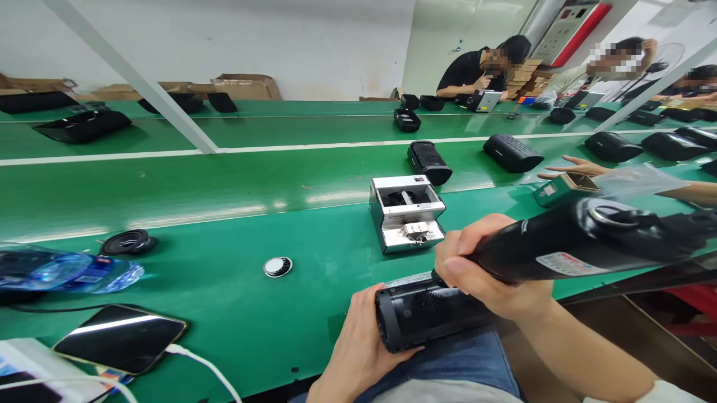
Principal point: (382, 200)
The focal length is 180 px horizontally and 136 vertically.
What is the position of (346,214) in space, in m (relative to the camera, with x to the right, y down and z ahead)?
(-0.096, 0.049, 0.472)

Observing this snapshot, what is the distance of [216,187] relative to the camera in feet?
1.77

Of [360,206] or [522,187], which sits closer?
[360,206]

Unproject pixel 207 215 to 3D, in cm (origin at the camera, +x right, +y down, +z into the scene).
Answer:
(-45.4, 4.9, 45.6)

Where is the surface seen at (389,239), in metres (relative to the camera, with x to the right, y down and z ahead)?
(0.014, 0.103, 0.353)

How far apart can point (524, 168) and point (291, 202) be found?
83.8cm

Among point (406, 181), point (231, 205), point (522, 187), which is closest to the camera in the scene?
point (406, 181)

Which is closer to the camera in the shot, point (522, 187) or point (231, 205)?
point (231, 205)

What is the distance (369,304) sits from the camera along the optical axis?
0.27 metres

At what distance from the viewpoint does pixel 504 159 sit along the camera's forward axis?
0.69m

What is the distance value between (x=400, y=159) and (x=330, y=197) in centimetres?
36.9

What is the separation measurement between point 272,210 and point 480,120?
1.55 metres

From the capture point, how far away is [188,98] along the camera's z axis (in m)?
0.95

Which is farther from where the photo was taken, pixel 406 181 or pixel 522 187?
pixel 522 187

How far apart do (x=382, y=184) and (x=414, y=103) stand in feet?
4.16

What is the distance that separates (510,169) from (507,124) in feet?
4.47

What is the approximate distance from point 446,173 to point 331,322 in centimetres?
55.1

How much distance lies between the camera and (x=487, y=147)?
0.78 m

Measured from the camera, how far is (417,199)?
1.414 ft

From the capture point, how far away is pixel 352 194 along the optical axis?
0.53 meters

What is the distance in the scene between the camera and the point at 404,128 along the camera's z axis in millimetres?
884

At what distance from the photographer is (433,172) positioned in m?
0.53

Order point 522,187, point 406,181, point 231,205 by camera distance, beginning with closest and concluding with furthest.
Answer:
1. point 406,181
2. point 231,205
3. point 522,187
